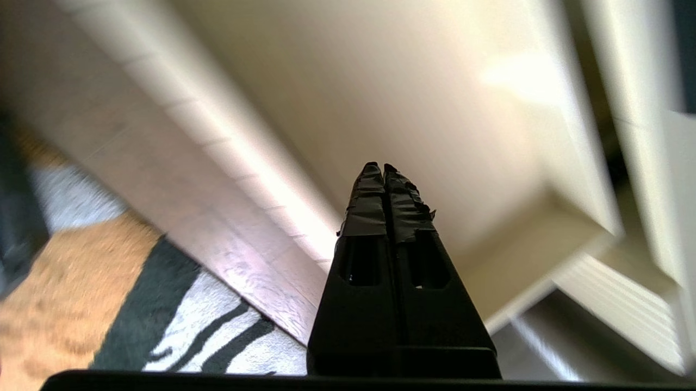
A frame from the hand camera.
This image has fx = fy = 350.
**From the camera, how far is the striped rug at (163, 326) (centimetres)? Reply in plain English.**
Seen from the camera, the striped rug at (163, 326) lies at a depth of 59.8 cm.

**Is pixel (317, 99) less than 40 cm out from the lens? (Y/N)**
Y.

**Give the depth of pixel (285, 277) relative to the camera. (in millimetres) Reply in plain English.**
Pixel (285, 277) sits 667 mm from the camera.

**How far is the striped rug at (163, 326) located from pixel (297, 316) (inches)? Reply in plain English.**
The actual distance between the striped rug at (163, 326) and pixel (297, 316) is close to 9.5 in.

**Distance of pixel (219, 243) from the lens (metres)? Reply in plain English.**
Pixel (219, 243) has a depth from the camera of 0.602 m.

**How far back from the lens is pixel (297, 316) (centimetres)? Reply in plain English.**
Seen from the camera, pixel (297, 316) lies at a depth of 70.5 cm.

